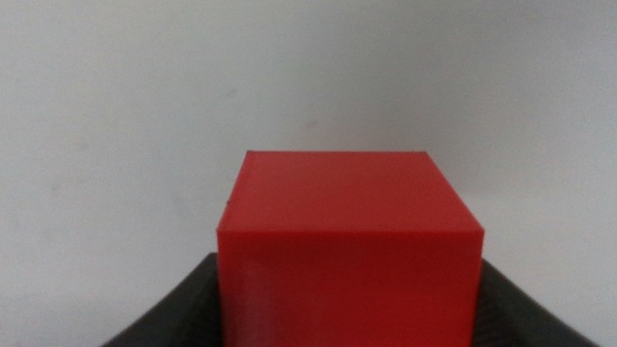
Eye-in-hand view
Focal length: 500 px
From the viewpoint of this photo, the red cube at (346, 247) is 9.9 centimeters away.
The z-distance from the camera to the surface at (269, 282) is 10.1 centimeters.
The distance from the camera to the surface at (564, 9) comes out to 16.8 centimeters.
From the viewpoint of this photo, the surface at (41, 197) is 17.8 centimeters away.
The range from the camera to the surface at (242, 329) is 10.3 centimeters.
The depth of the surface at (614, 285) is 18.0 centimeters.
The distance separating the red cube at (346, 247) and the surface at (269, 282) is roughly 1.7 centimeters.
The distance from the camera to the surface at (527, 251) is 17.8 centimeters.
